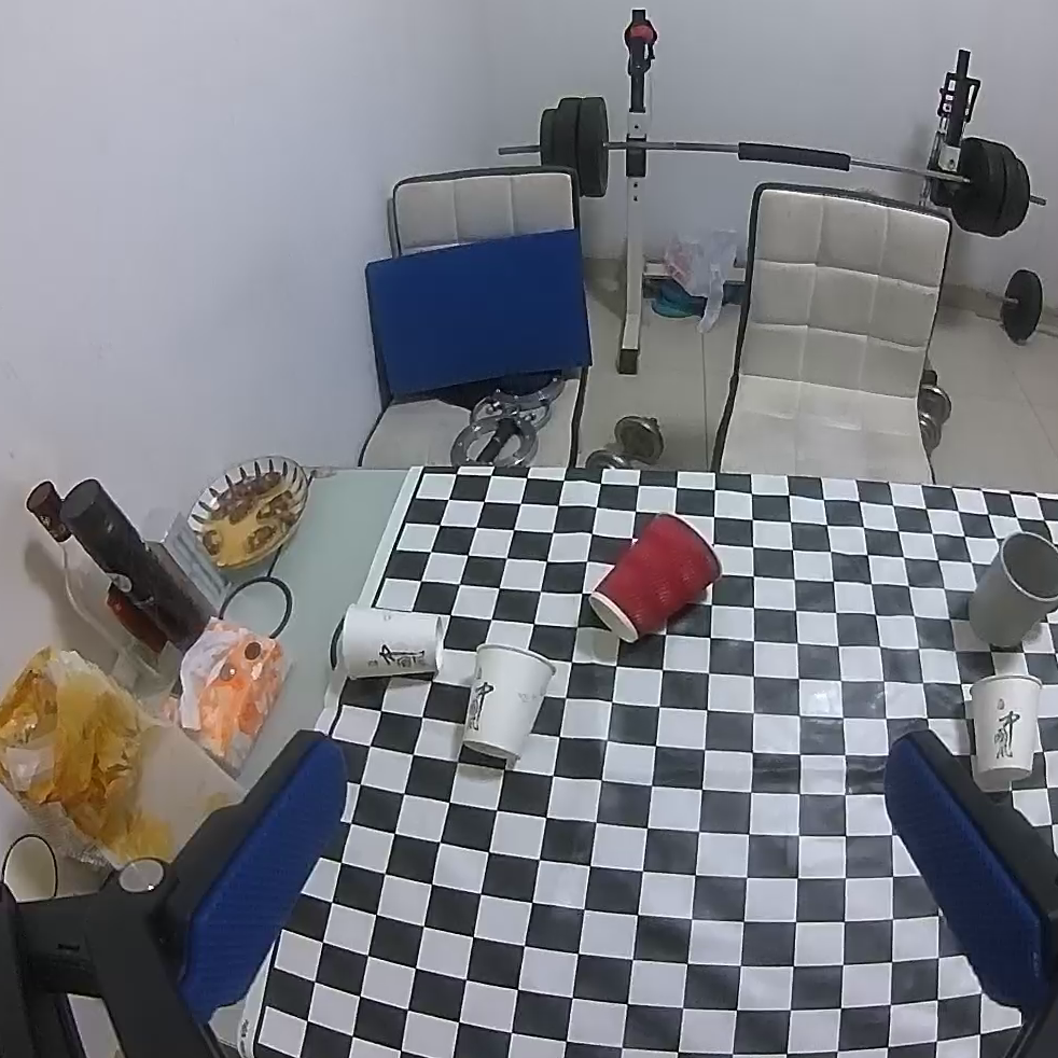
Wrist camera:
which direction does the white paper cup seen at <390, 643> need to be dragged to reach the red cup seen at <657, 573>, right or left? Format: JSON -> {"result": "right"}
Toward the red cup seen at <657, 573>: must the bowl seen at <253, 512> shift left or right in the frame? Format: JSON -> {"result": "right"}
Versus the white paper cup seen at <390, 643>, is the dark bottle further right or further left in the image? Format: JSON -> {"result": "left"}
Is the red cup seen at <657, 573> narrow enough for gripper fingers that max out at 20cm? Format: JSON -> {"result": true}
